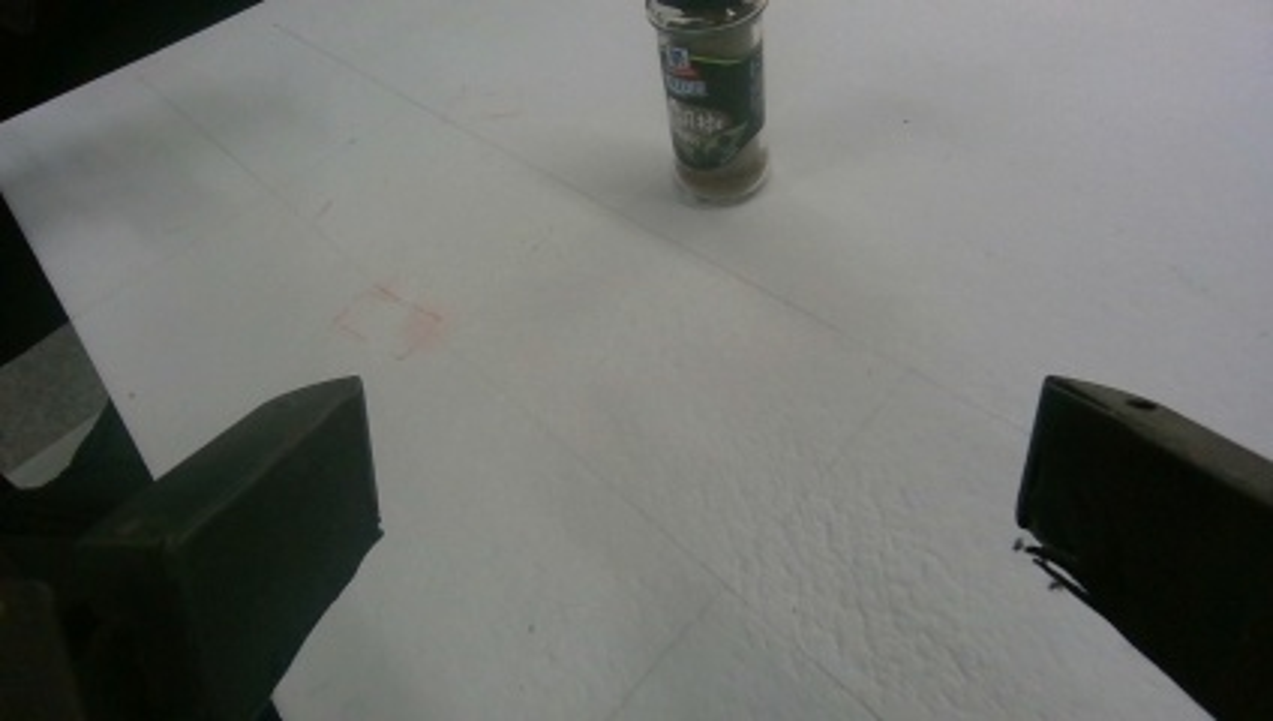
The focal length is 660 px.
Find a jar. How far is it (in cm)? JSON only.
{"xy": [719, 103], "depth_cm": 23.7}
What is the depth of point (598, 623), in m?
0.180
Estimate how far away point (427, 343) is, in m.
0.254
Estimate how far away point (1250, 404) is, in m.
0.187
